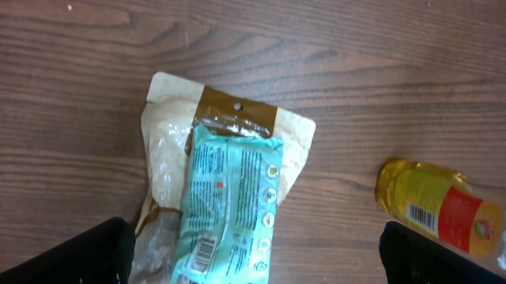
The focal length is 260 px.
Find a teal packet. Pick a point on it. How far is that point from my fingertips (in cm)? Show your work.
Where the fingertips would meet: at (251, 233), depth ≈ 9.5 cm
Teal packet: at (222, 255), depth ≈ 19.7 cm
Forward = object depth − fingertip depth = 19.7 − 9.5 = 10.2 cm
Right of the fingertips ≈ -2.3 cm
Down from the fingertips ≈ 5.4 cm
Straight-line distance = √(forward² + right² + down²) = √(10.2² + (-2.3)² + 5.4²) = 11.8 cm
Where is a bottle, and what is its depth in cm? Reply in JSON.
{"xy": [441, 205], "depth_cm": 21.2}
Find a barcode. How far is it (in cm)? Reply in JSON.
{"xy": [424, 218], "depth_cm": 22.4}
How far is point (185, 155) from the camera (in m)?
0.209
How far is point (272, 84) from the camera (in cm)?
23.9
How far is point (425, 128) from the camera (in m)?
0.273
